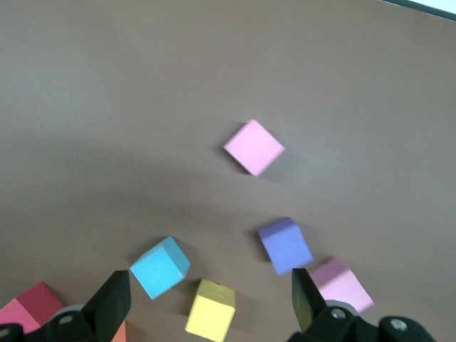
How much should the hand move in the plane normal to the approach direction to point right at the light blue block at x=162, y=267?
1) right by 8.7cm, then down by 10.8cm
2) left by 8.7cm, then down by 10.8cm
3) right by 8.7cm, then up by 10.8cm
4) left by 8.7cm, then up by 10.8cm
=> 2
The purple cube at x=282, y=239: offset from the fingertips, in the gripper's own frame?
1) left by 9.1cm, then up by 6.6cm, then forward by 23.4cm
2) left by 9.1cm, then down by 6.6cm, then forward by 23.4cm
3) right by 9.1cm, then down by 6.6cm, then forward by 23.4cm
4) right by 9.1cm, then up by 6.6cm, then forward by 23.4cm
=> 3
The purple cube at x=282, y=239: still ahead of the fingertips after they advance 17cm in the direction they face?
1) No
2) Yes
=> 2
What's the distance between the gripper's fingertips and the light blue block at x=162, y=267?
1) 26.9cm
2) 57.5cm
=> 1
